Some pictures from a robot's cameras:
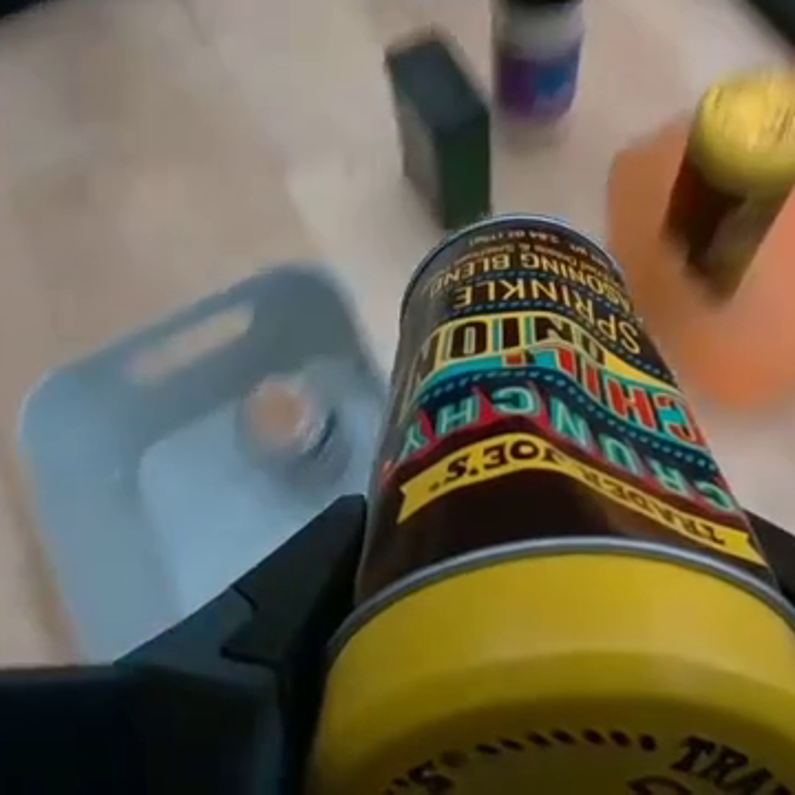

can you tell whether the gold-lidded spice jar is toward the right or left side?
right

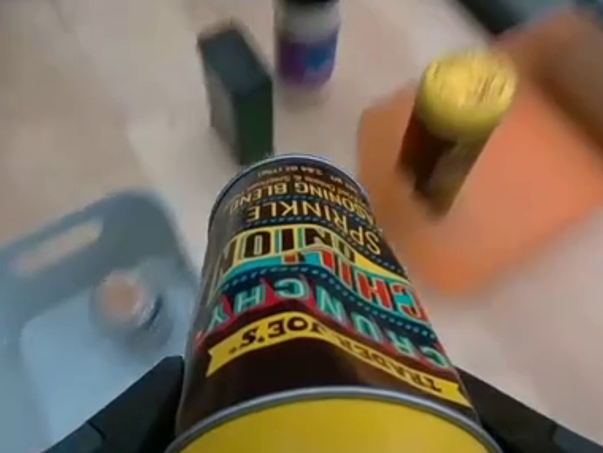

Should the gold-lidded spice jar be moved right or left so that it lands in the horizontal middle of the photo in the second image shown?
left

